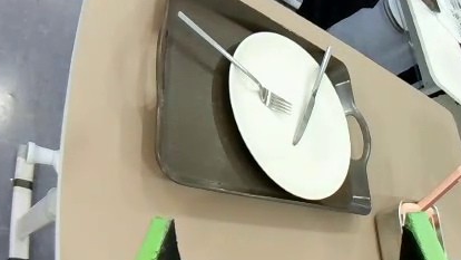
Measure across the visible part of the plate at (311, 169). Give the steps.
Real span ≈ 25.2 cm
Edge pixels: (254, 33), (324, 198)
Span in the image = √((324 - 254)² + (198 - 33)²) = 179 px
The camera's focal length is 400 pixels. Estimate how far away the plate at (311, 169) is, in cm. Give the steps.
Distance = focal length · real span / span in the image = 400 · 25.2 / 179 = 56.3 cm
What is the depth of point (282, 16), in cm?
68.7
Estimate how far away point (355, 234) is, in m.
0.622
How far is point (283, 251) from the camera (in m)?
0.494
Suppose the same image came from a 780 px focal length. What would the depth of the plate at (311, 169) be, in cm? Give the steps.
Distance = focal length · real span / span in the image = 780 · 25.2 / 179 = 109.8 cm
